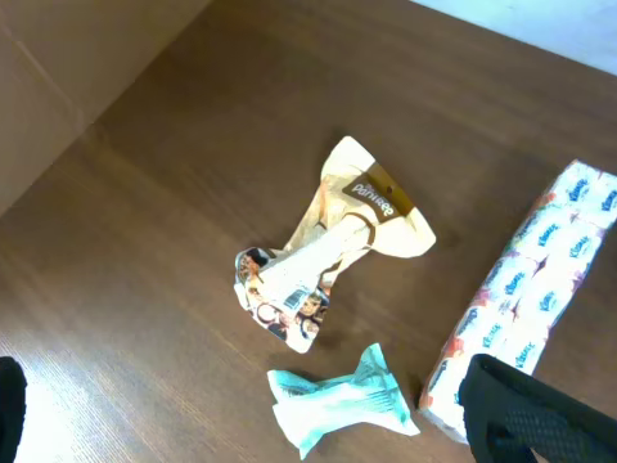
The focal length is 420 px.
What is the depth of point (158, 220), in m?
0.518
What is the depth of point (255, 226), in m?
0.492
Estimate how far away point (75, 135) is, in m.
0.587
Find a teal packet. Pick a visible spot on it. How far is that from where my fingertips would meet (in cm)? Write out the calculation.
Where the fingertips would meet: at (255, 380), depth ≈ 9.5 cm
Teal packet: at (359, 398), depth ≈ 36.2 cm
Ahead = object depth − fingertip depth = 36.2 − 9.5 = 26.7 cm
Right of the fingertips ≈ 8.8 cm
Down from the fingertips ≈ 11.0 cm
Total distance = √(ahead² + right² + down²) = √(26.7² + 8.8² + 11.0²) = 30.2 cm
